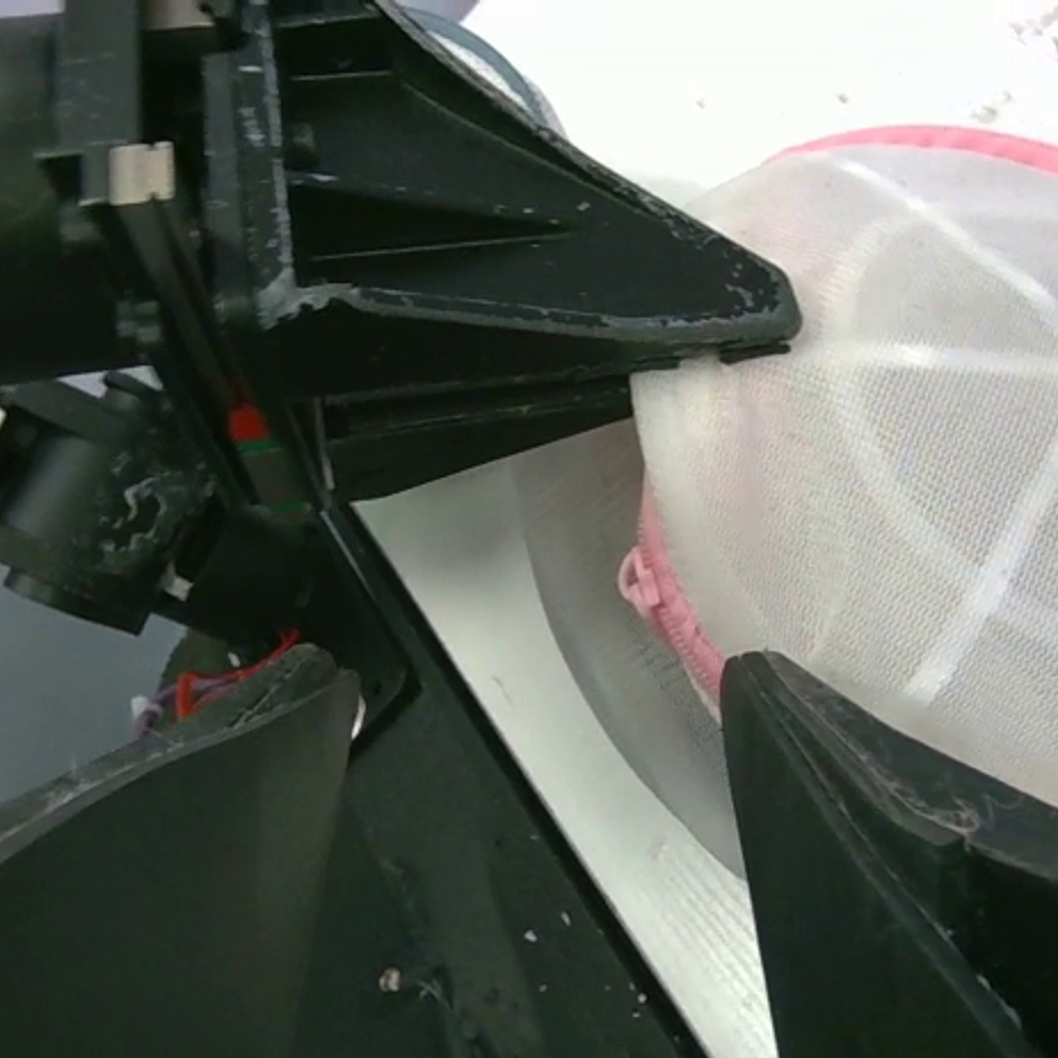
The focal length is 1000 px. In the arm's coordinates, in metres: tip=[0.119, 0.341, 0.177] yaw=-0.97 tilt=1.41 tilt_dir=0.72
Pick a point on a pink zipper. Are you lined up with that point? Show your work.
Pink zipper: pixel (661, 599)
Spot straight below the gripper: (888, 861)
Error right in the picture: about 0.016 m, after correcting for the viewing angle (in raw pixels, the point is left of the landing spot)
Error up in the picture: about 0.011 m
Picture right, in the arm's axes = (cos(yaw), sin(yaw)) = (cos(-0.97), sin(-0.97)) = (0.565, -0.825)
Picture up, in the arm's axes = (-sin(yaw), cos(yaw)) = (0.825, 0.565)
Move = error right * picture right + error up * picture up = 0.016 * (0.565, -0.825) + 0.011 * (0.825, 0.565) = (0.018, -0.007) m
New position = tip + move = (0.119, 0.341) + (0.018, -0.007) = (0.137, 0.334) m
Length of the move = sqrt(0.018^2 + (-0.007)^2) = 0.019 m
Lined up (within 0.02 m)? 0.019 < 0.02, so yes
